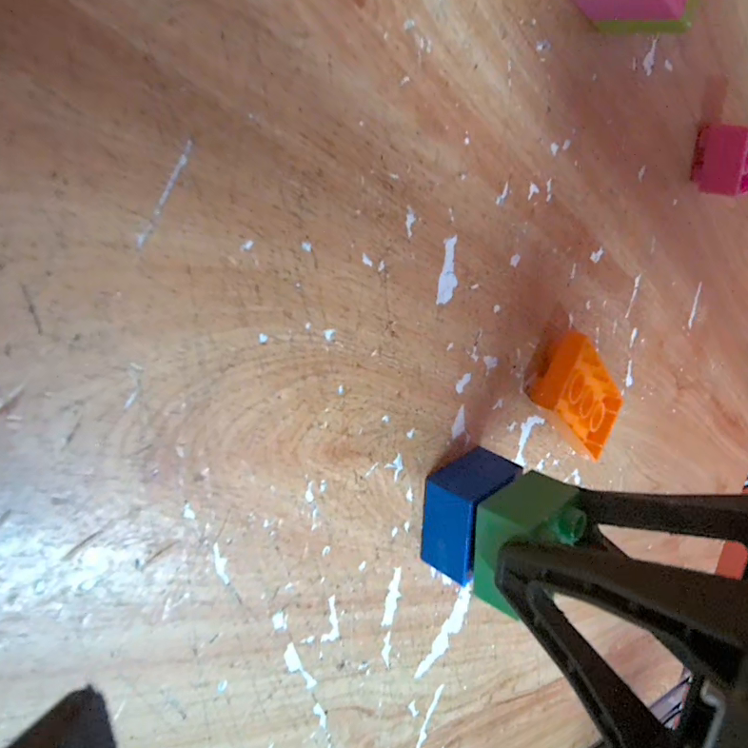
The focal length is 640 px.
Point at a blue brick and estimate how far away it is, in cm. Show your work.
Pixel: (480, 470)
Edges: (432, 566), (486, 450)
Size in the image = sqrt((486 - 432)**2 + (566 - 450)**2) = 128 px
True size ~ 4.2 cm
Depth = focal length * true size / size in the image = 640 * 4.2 / 128 = 21.0 cm
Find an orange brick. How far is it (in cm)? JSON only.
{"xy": [575, 387], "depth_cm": 25.7}
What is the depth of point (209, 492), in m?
0.148
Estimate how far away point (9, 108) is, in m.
0.099
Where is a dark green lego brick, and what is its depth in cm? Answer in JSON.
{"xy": [530, 510], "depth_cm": 20.6}
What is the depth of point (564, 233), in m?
0.244
